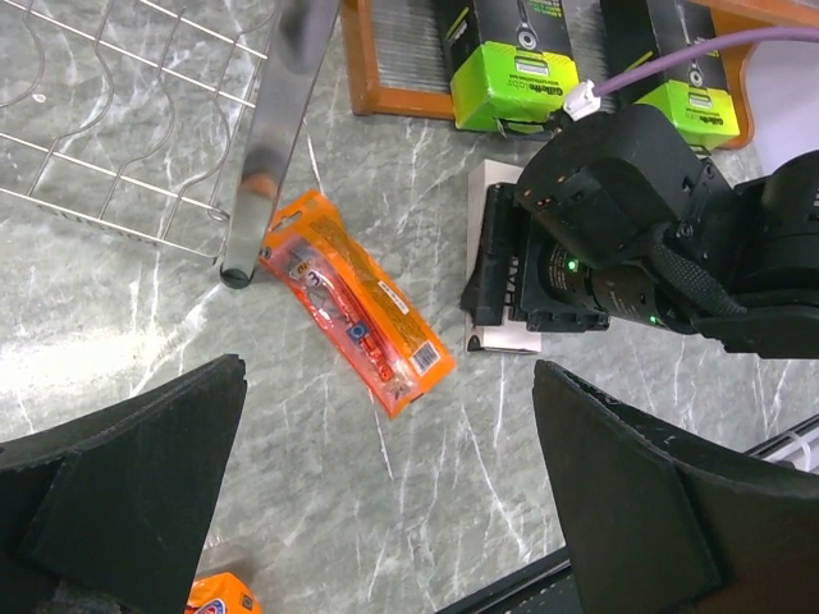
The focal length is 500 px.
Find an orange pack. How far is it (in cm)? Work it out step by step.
Location: (346, 291)
Endpoints: (321, 327), (384, 275)
Span in the image = √((384 - 321)² + (327 - 275)²) = 82 px
True span ≈ 6.5 cm
Distance from the camera = focal length · true span / span in the image = 500 · 6.5 / 82 = 39.6 cm
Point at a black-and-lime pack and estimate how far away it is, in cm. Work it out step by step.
Location: (507, 50)
Endpoints: (447, 66), (575, 66)
Span in the image = 575 - 447 = 128 px
True span ≈ 11.1 cm
Distance from the camera = focal length · true span / span in the image = 500 · 11.1 / 128 = 43.4 cm
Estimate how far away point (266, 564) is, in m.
0.35
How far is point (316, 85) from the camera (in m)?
0.42
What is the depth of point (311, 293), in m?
0.37
